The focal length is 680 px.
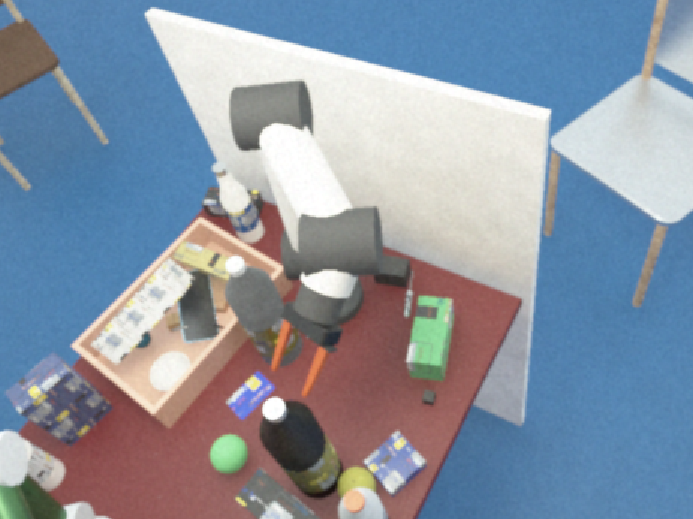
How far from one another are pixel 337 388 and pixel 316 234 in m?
0.473

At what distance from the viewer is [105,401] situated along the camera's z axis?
4.438 ft

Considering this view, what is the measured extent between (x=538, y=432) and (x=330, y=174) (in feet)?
4.277

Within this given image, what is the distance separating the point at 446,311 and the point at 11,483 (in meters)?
0.762

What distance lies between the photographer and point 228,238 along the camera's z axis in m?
1.477

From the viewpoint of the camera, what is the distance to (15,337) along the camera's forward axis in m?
2.509

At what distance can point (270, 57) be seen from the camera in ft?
3.935

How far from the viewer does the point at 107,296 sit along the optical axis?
253.7cm

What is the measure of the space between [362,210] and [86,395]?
2.313ft

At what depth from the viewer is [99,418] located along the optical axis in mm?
1366

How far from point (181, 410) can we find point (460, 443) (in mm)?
960

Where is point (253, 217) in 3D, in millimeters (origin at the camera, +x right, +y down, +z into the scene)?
(-206, -93, 1504)

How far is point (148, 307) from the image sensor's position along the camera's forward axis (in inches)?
51.91

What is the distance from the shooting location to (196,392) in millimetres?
1355

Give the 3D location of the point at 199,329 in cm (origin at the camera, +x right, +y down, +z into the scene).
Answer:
(-30.4, 14.5, 141.4)

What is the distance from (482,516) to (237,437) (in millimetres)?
933

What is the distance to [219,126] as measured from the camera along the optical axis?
1.502m

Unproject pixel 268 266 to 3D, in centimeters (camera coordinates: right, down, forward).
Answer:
(-16.5, 1.5, 143.6)
